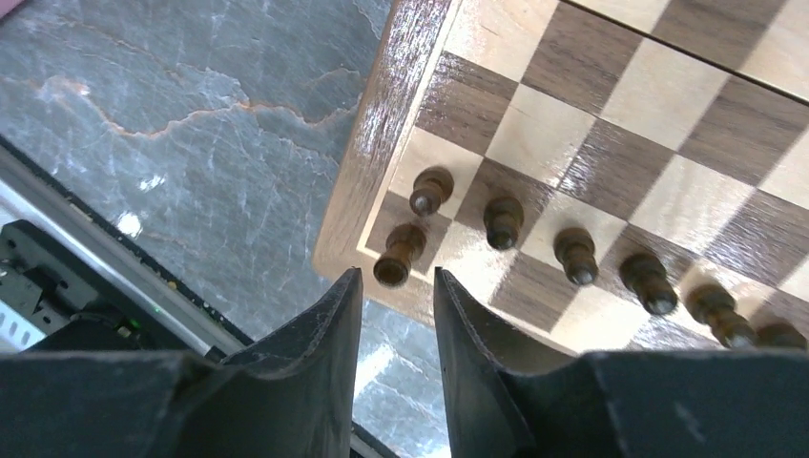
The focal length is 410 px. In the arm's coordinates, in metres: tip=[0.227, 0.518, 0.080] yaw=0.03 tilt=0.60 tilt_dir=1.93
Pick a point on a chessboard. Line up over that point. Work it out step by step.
Chessboard: at (613, 112)
Going straight down, the gripper lands at: (399, 272)
Offset right in the image ≈ 0.073 m
Offset up in the image ≈ 0.057 m
Image right, in the arm's axes = (cos(yaw), sin(yaw)) = (cos(0.03), sin(0.03)) = (1.000, 0.030)
Image up, in the arm's axes = (-sin(yaw), cos(yaw)) = (-0.030, 1.000)
Move = offset right × image right + offset up × image up = 0.073 × (1.000, 0.030) + 0.057 × (-0.030, 1.000) = (0.071, 0.059) m
New position = tip + move = (0.227, 0.518) + (0.071, 0.059) = (0.298, 0.577) m
Distance to move = √(0.071² + 0.059²) = 0.092 m
Already lined up (within 0.02 m)? 0.092 ≥ 0.02, so no
